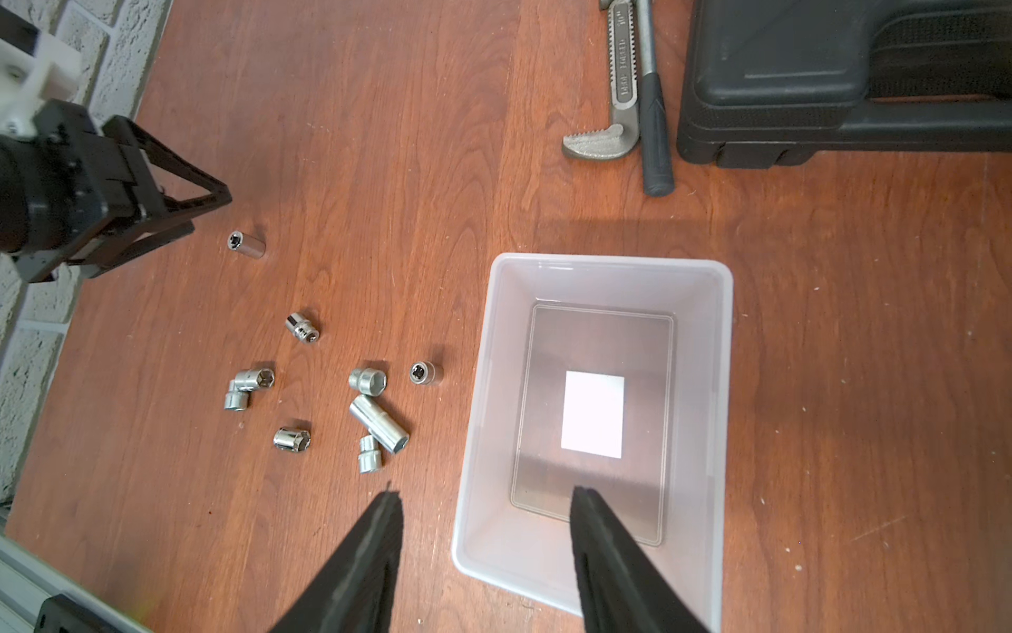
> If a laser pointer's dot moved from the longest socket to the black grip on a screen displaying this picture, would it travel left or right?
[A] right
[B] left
[A]
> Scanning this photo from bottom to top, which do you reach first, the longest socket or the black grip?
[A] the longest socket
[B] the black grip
[A]
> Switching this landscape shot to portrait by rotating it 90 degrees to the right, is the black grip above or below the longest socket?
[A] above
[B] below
[B]
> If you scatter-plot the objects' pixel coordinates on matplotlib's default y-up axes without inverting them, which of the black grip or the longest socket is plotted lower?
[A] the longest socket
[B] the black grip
[B]
